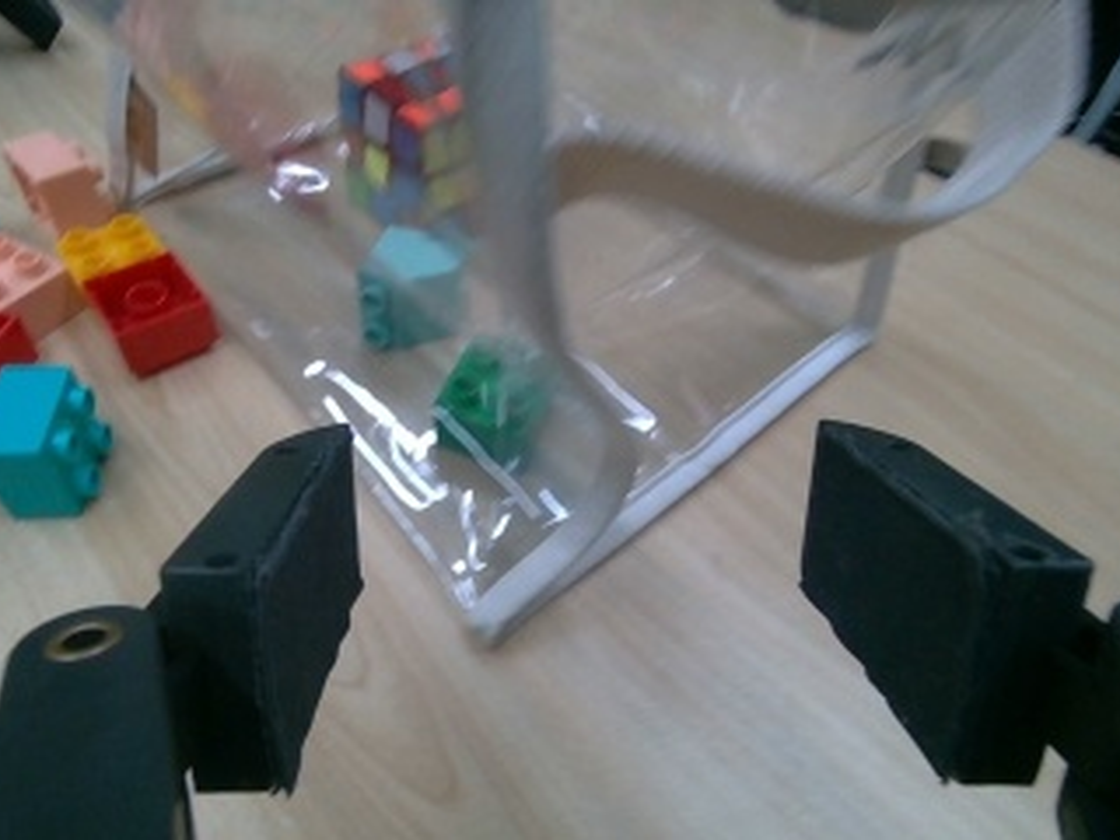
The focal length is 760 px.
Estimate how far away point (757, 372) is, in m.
0.28
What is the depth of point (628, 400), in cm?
26.9
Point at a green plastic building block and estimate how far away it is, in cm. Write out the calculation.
Pixel: (495, 393)
Endpoints: (446, 382), (539, 415)
Apparent size = sqrt((539 - 446)^2 + (415 - 382)^2) = 99 px
Real size ≈ 3.1 cm
Distance from the camera = focal length * real size / apparent size = 760 * 3.1 / 99 = 23.8 cm
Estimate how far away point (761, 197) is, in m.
0.12
